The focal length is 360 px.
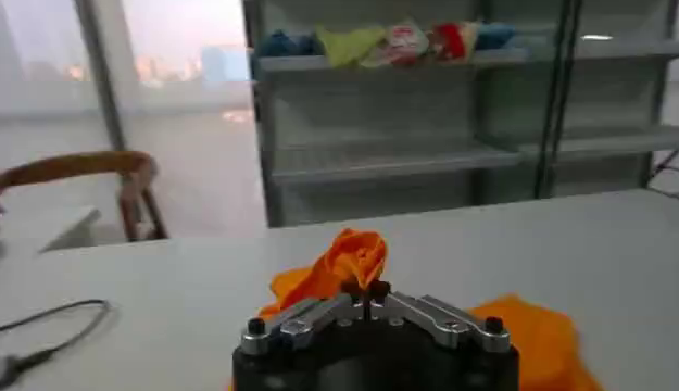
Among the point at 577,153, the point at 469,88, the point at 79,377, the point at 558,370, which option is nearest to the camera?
the point at 558,370

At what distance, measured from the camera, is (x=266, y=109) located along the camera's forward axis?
1450 mm

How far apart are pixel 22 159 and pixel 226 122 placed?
0.92 m

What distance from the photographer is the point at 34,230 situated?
69.1 cm

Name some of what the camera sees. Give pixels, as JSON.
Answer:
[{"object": "orange T-shirt", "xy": [352, 261]}]

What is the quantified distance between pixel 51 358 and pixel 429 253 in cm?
47.6

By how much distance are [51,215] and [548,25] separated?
144.5 centimetres

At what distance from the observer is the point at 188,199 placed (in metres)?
1.76

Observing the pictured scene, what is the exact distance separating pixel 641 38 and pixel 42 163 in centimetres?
257.5

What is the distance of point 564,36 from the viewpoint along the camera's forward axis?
1.09 m

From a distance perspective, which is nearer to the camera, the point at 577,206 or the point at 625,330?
the point at 625,330

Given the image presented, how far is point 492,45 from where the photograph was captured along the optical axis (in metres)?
1.22

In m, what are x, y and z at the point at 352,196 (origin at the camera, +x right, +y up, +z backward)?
(0.058, -0.003, -1.605)

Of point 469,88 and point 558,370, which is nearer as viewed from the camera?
point 558,370

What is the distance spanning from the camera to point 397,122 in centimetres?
155.9

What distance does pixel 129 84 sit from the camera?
1566mm

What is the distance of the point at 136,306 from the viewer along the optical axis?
44.9 centimetres

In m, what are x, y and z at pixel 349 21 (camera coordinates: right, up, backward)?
(0.039, 0.693, -1.426)
